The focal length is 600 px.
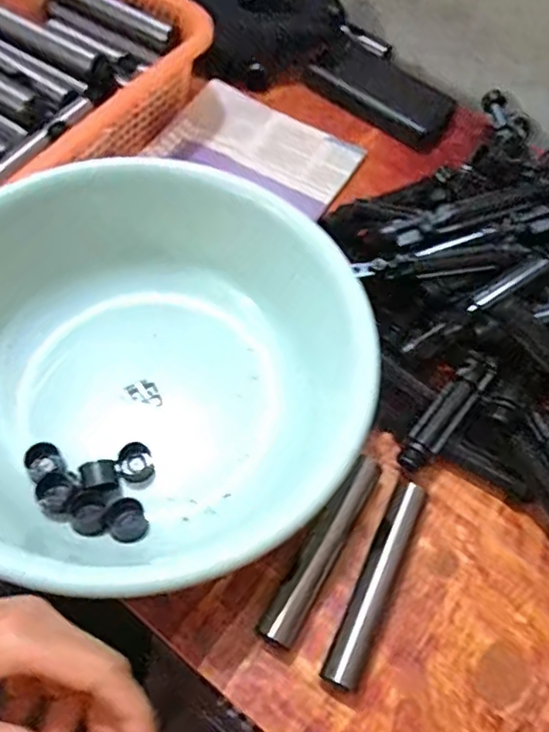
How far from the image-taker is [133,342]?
47.5cm

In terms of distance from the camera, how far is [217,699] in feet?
2.801

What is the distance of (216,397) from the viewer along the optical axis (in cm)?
46.8

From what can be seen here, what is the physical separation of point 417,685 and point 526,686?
0.235 ft

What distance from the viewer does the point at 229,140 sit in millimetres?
596

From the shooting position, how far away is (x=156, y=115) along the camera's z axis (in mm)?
568

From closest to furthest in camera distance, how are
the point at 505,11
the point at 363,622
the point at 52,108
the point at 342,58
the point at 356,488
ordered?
the point at 363,622 → the point at 356,488 → the point at 52,108 → the point at 505,11 → the point at 342,58

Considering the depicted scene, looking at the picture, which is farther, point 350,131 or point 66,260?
point 350,131

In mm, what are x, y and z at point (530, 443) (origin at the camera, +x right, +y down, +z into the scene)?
(182, 55, 422)

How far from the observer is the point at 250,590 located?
39.9cm

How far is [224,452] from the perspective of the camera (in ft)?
1.460

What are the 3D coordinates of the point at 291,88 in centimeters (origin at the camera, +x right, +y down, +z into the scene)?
(1.9, -29.6, 65.0)

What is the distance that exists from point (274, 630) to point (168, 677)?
586 mm

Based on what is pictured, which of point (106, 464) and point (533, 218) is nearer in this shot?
point (106, 464)

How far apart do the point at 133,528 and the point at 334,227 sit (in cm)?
30.3

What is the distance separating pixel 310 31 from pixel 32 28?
27.7cm

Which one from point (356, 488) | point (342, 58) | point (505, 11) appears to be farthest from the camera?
point (342, 58)

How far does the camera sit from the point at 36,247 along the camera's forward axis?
43.3cm

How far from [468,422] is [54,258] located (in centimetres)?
32.5

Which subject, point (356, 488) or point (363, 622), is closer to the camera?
point (363, 622)

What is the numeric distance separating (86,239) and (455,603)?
0.369 meters

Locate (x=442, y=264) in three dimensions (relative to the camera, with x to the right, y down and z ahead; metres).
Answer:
(0.130, -0.079, 0.465)

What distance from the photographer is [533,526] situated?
42.9cm
